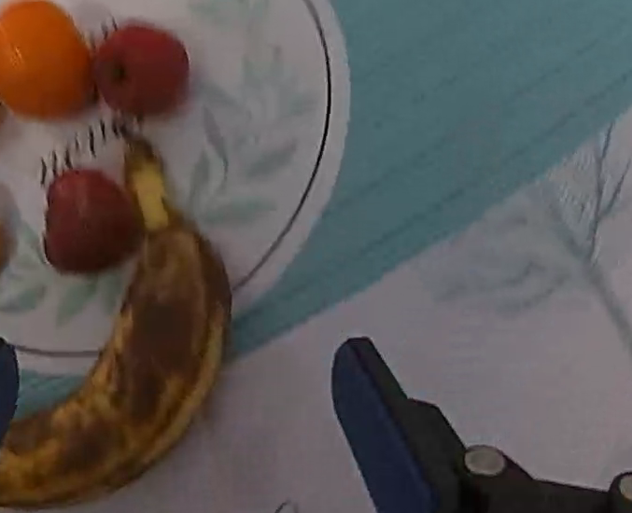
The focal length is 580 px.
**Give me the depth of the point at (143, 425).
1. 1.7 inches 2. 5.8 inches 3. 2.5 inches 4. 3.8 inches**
2

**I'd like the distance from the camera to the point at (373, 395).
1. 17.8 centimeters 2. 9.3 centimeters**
2

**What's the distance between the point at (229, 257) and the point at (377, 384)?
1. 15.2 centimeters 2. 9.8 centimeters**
2

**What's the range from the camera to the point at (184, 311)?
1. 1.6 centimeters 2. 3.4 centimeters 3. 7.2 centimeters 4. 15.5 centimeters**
4

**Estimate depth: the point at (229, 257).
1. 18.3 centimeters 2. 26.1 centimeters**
1

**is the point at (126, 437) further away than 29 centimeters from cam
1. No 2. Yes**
1

